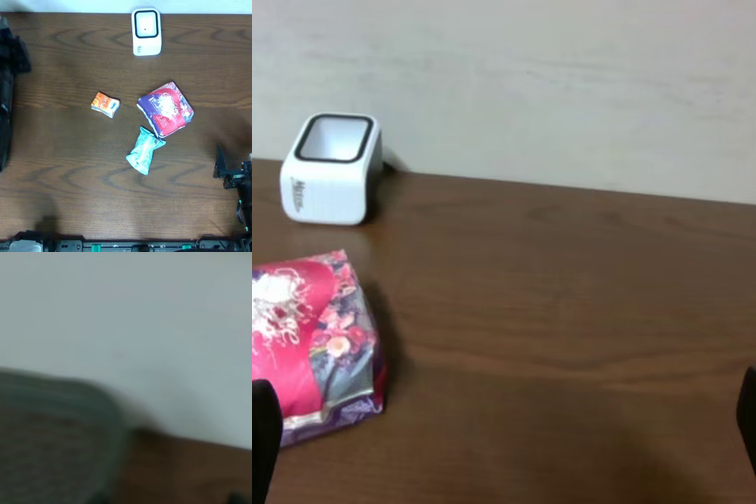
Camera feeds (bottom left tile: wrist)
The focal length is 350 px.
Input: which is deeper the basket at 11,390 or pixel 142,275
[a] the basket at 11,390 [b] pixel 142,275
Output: b
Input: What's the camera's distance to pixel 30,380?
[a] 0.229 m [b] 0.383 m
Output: b
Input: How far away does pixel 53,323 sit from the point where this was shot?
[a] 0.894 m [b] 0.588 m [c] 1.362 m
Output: b
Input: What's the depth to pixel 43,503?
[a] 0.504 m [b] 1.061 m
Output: a
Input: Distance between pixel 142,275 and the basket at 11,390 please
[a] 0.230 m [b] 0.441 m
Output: a
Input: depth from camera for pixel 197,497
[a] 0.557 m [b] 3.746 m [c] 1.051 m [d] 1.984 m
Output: a
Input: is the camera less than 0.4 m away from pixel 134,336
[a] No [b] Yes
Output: a
